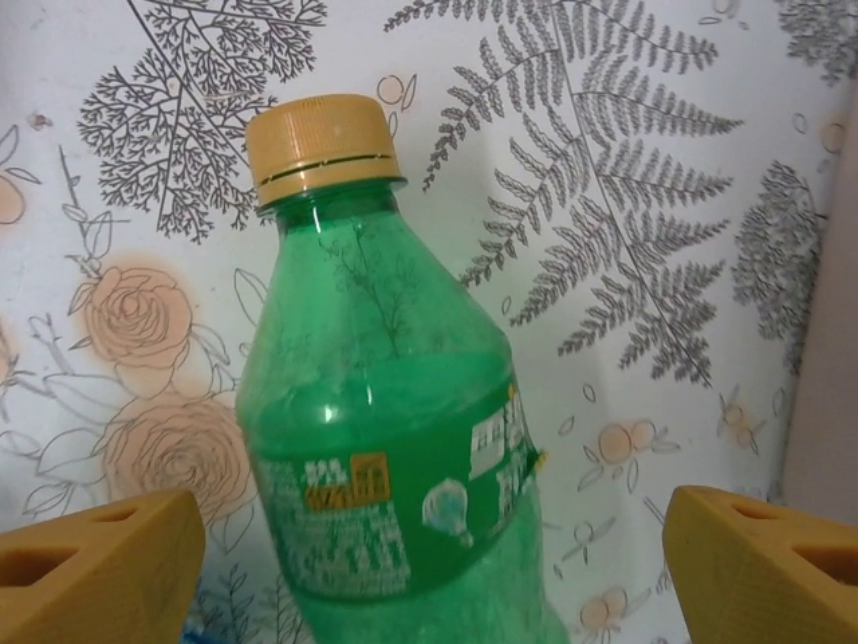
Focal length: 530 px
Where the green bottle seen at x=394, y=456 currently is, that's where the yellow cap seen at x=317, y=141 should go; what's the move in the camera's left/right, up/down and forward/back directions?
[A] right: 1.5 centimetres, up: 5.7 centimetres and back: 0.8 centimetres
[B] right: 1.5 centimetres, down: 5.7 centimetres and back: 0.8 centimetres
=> B
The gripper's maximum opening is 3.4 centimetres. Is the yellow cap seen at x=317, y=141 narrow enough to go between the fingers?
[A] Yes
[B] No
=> A
